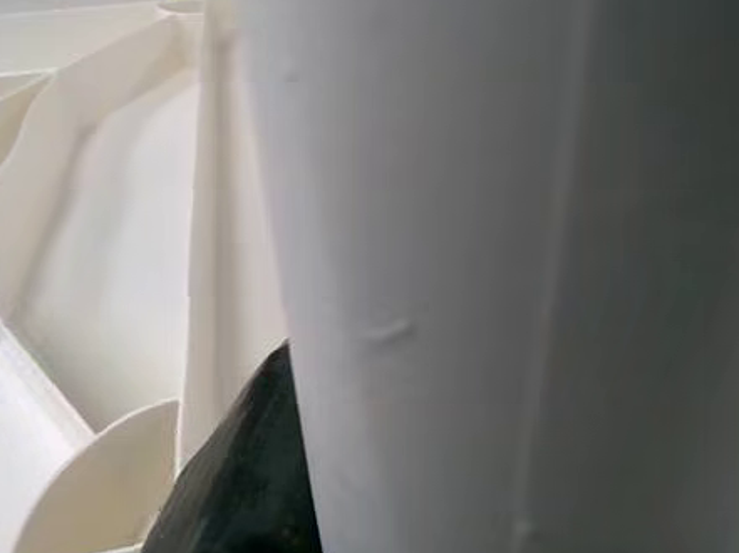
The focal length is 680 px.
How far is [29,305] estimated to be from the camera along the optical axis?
0.672 ft

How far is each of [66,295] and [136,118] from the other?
0.158m

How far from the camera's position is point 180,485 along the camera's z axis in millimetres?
68

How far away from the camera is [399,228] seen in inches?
1.92

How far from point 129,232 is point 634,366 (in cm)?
22.2

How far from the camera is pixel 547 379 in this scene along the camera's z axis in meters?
0.049

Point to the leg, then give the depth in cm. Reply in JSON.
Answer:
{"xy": [565, 201], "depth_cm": 4.3}

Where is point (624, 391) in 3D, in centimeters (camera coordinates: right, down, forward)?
(1.9, 0.9, 4.9)

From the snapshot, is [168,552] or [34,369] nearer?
[168,552]

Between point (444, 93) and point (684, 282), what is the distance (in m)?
0.021

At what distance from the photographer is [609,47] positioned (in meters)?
0.039

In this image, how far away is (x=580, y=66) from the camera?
0.131ft

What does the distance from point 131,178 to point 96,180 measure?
0.046 ft

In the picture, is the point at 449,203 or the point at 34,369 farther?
the point at 34,369

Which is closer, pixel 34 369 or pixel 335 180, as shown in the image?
pixel 335 180

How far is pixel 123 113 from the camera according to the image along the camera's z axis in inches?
13.71

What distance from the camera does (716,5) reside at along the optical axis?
0.122ft

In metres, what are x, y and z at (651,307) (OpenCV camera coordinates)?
(0.020, 0.002, 0.046)
